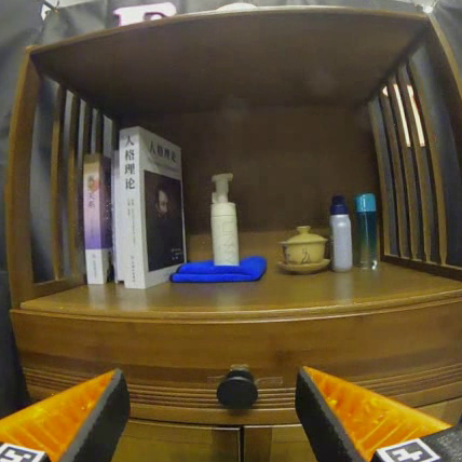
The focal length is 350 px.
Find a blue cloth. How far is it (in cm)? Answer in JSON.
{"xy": [201, 271], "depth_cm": 55.8}
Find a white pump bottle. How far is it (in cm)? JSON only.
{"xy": [225, 212], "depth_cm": 60.2}
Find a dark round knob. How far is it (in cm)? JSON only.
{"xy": [239, 384], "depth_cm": 28.9}
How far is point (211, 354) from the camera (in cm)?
33.7
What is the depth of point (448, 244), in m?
0.424
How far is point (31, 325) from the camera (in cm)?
36.9
